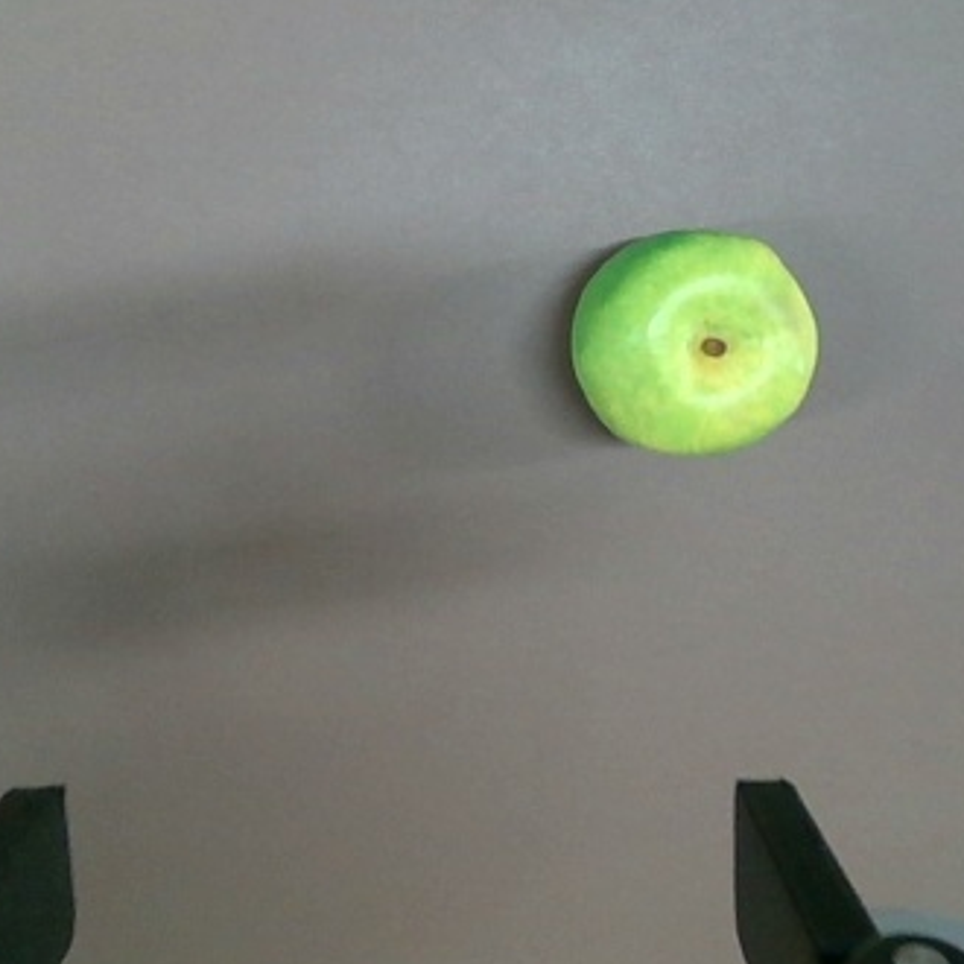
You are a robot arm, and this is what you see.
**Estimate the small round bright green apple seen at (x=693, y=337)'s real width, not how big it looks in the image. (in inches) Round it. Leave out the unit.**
3

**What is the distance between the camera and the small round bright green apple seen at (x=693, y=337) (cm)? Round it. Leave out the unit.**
37

